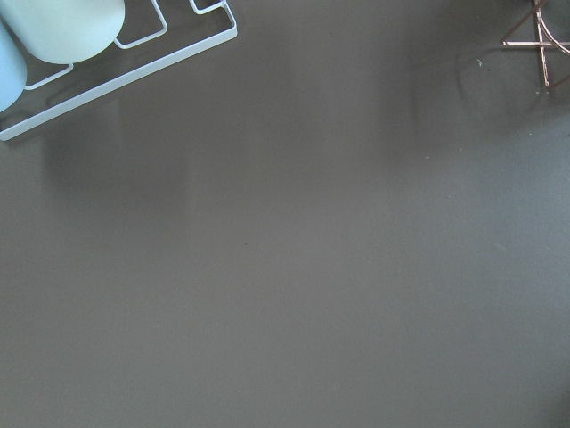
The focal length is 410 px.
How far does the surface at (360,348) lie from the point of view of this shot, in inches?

The depth is 13.8 inches.

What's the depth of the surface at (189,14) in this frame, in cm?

That's 37.4 centimeters.

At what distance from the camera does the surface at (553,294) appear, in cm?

That's 36.5 centimeters.

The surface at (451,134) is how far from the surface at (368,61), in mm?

Around 100 millimeters.

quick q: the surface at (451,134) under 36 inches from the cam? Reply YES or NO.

YES

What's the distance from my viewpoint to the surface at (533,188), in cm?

Roughly 37.4 centimeters from the viewpoint.

